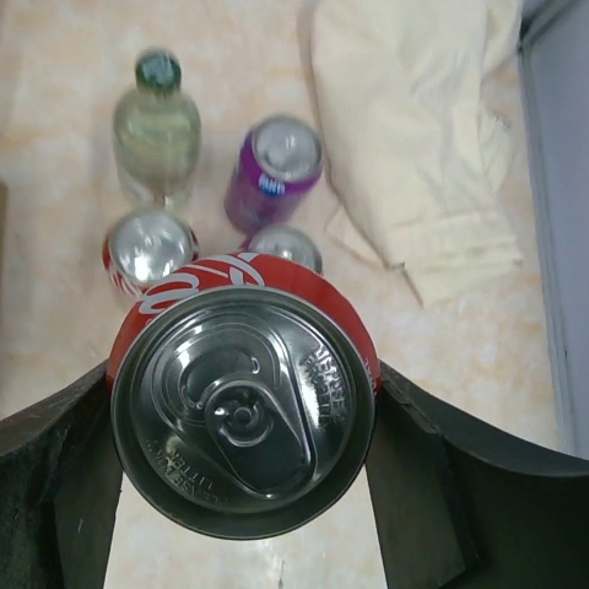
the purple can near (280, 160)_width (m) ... 0.056
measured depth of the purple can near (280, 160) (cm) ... 34.7
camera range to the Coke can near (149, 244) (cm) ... 31.2
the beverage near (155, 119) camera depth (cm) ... 30.9
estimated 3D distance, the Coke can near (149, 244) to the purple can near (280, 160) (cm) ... 11.4
